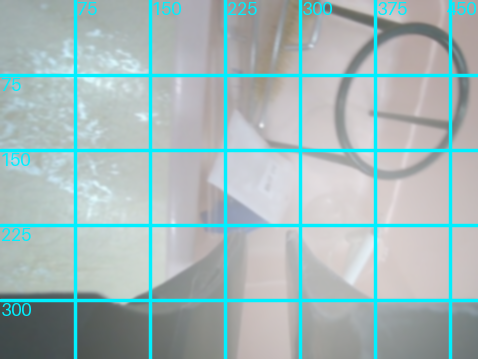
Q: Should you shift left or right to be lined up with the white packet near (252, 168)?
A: Left.
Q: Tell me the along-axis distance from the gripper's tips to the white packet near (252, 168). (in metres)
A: 0.088 m.
